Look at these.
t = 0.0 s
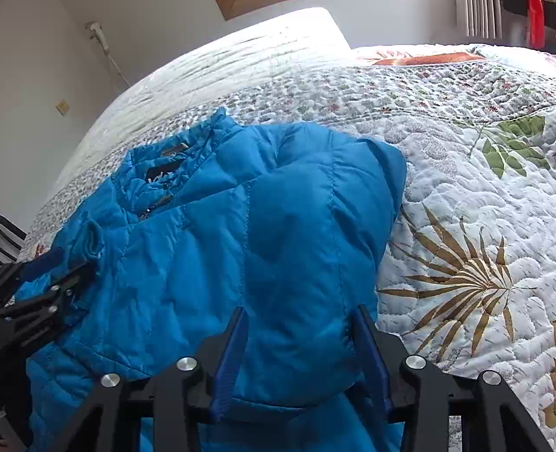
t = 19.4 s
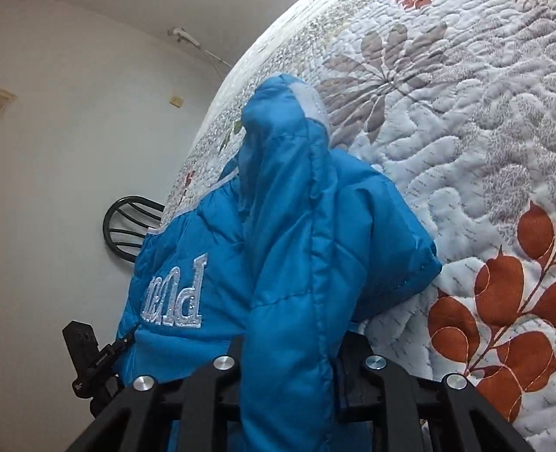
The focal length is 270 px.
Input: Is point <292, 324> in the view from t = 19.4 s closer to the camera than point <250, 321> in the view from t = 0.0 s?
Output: Yes
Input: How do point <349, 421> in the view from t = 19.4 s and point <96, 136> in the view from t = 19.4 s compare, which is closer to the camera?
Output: point <349, 421> in the view from t = 19.4 s
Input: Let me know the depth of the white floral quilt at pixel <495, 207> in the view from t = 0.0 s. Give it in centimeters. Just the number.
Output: 15.2
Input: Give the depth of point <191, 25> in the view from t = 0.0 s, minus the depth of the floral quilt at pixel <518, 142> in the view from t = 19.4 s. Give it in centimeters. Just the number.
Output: 121.9
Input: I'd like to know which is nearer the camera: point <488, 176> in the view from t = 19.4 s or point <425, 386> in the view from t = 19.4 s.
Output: point <425, 386> in the view from t = 19.4 s
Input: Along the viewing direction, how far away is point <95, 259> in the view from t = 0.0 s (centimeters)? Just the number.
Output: 18.9
